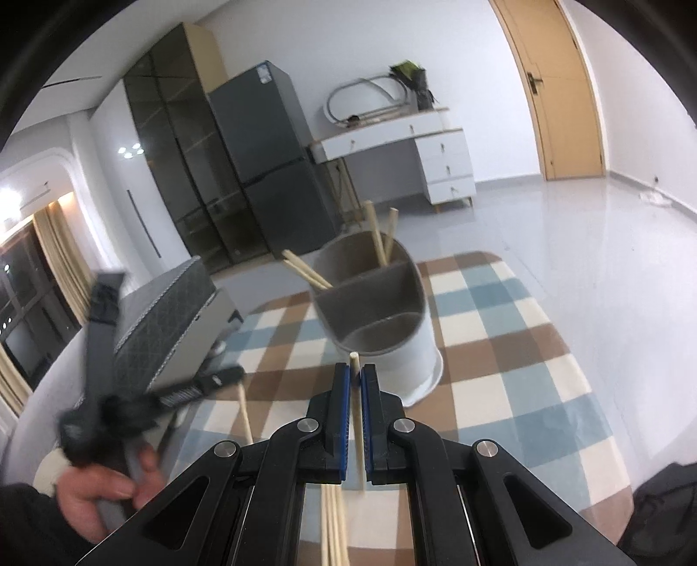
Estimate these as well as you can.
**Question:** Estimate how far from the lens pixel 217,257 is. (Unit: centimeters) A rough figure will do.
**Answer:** 203 centimeters.

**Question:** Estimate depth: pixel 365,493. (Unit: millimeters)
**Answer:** 219 millimeters.

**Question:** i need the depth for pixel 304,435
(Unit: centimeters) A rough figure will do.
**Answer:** 7 centimeters.

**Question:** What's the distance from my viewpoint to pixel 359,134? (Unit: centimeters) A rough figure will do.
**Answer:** 141 centimeters.

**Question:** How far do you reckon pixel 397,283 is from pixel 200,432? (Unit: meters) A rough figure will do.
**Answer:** 0.38 meters.

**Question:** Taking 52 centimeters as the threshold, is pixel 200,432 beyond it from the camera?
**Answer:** No.

